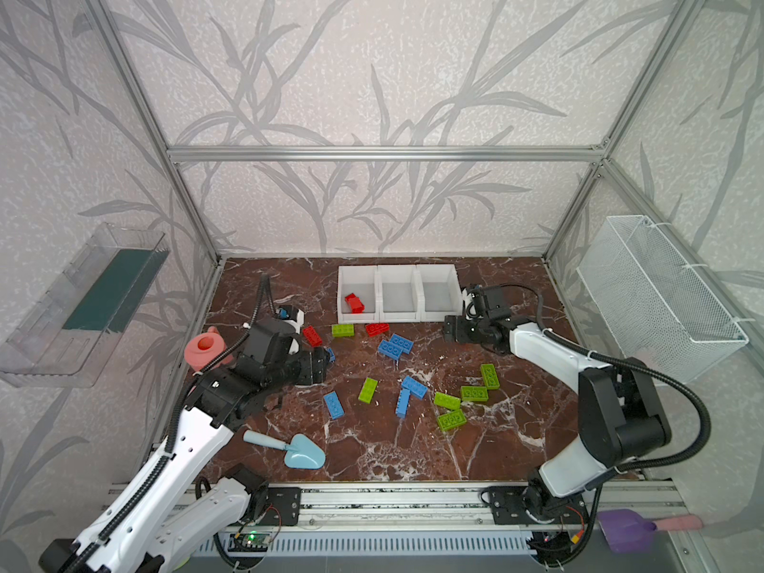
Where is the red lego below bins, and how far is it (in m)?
(375, 330), 1.021 m
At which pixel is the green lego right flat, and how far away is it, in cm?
(468, 392), 89.6 cm
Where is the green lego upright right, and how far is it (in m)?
(492, 382), 0.916 m
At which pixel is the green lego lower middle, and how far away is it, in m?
(440, 400), 0.898 m
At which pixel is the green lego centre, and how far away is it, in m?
(366, 395), 0.908 m
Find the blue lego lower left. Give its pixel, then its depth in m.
(332, 402), 0.898 m
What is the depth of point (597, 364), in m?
0.505
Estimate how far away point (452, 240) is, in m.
1.238
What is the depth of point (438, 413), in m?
0.883
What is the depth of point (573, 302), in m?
1.155
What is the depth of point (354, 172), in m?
1.028
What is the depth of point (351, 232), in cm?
120.0
